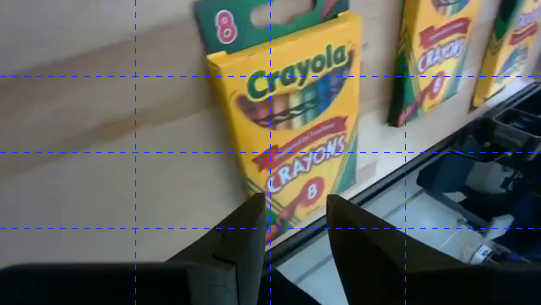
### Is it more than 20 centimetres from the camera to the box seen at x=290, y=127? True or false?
False.

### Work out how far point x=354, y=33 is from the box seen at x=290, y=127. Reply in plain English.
Roughly 5.0 centimetres in a straight line.

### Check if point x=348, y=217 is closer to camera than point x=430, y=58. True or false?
True.

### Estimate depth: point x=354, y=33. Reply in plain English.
Maybe 12.1 centimetres.

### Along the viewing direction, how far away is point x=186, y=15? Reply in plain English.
Roughly 8.6 centimetres from the viewpoint.

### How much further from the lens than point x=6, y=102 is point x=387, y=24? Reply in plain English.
It's 7.0 centimetres farther away.

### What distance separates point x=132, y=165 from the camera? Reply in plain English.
The depth is 9.8 centimetres.

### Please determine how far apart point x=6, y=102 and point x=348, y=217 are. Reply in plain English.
roughly 9.7 centimetres

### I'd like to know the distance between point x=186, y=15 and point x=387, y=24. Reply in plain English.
About 10.5 centimetres, straight-line.

